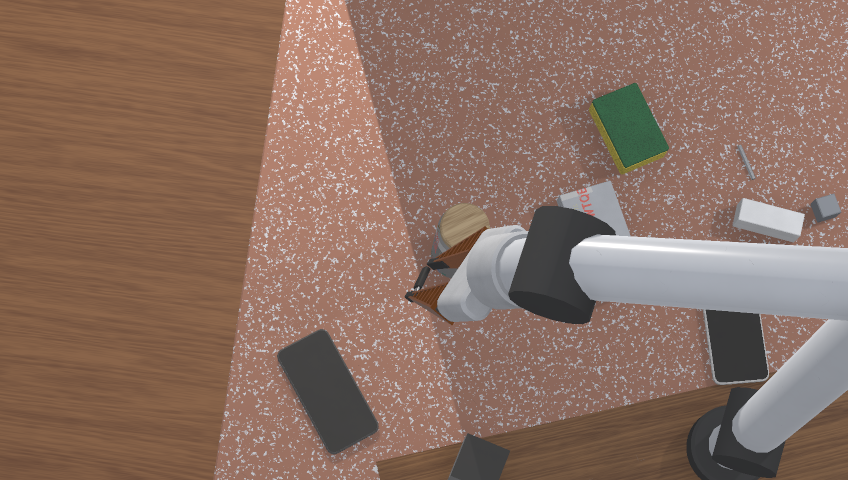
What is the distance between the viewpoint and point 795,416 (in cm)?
177.8

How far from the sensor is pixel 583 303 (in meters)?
1.55

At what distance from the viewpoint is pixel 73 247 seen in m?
2.85

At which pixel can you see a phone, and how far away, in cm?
(327, 391), 215.4 cm

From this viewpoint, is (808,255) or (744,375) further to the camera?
(744,375)

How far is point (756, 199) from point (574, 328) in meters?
0.30

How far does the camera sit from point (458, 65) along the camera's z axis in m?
2.29

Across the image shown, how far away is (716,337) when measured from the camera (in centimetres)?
220.3

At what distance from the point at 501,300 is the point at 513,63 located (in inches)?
28.13

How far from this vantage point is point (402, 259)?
2214 mm

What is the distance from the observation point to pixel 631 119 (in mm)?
2247

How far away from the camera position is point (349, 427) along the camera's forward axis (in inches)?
84.41

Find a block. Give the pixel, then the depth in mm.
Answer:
[768, 220], 2224 mm

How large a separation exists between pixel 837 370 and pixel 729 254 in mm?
195

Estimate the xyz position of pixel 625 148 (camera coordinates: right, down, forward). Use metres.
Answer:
(0.264, -0.120, 2.236)

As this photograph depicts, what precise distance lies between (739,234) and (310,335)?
0.58 m

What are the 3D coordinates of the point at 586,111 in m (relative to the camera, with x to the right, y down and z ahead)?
(0.217, -0.172, 2.284)

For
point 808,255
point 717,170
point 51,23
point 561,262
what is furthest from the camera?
point 51,23

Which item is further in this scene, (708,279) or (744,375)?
(744,375)
